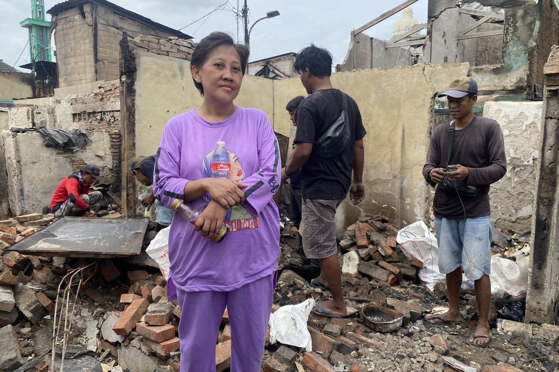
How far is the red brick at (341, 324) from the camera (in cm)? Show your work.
Edge pixels: (331, 318), (351, 328)
True size ≈ 18.3 cm
Size in the image = √((351 - 331)² + (328 - 318)²) = 22 px
Focal length ≈ 360 px
Depth = focal length · true size / size in the image = 360 · 18.3 / 22 = 299.5 cm
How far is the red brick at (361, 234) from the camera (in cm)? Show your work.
Edge pixels: (360, 224), (364, 248)
True size ≈ 32.7 cm
Size in the image = √((364 - 360)² + (248 - 224)²) = 24 px
Depth = focal length · true size / size in the image = 360 · 32.7 / 24 = 490.5 cm
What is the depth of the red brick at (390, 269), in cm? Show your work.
Edge pixels: (378, 261), (400, 274)
True size ≈ 30.3 cm
Size in the image = √((400 - 378)² + (274 - 261)²) = 26 px
Depth = focal length · true size / size in the image = 360 · 30.3 / 26 = 419.5 cm
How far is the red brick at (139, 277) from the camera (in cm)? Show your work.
Edge pixels: (128, 278), (148, 272)
True size ≈ 22.8 cm
Size in the image = √((148 - 128)² + (278 - 272)²) = 21 px
Depth = focal length · true size / size in the image = 360 · 22.8 / 21 = 390.9 cm
